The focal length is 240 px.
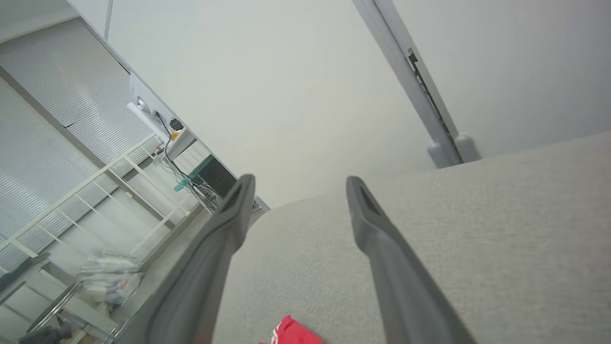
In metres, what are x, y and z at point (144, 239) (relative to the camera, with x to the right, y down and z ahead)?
(-1.492, 0.644, 2.145)

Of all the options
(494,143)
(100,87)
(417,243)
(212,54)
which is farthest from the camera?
(100,87)

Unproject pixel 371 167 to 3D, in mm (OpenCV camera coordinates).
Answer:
(236, -8, 823)

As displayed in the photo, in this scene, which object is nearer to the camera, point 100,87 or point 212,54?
point 212,54

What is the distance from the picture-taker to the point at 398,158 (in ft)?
2.450

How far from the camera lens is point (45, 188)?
179.2 centimetres

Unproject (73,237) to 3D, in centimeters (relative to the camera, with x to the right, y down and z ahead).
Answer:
(-189.1, 55.2, 182.3)

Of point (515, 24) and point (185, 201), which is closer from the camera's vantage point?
point (515, 24)

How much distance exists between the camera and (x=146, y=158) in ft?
7.412

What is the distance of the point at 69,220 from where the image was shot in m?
1.836

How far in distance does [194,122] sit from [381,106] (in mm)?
930

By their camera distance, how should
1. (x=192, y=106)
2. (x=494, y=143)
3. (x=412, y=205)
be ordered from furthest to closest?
(x=192, y=106)
(x=494, y=143)
(x=412, y=205)

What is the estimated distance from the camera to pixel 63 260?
1718mm

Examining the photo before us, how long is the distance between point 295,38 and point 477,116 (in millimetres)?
511

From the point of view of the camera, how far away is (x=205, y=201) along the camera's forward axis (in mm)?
2532

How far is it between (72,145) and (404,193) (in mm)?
2679

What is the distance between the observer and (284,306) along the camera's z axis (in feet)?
1.159

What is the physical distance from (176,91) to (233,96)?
0.352 m

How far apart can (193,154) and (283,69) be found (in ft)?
6.299

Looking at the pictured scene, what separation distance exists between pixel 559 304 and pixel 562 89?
0.505 metres

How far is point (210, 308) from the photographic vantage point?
6.3 centimetres

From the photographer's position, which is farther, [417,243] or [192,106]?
[192,106]

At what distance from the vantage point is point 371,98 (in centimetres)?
65.3
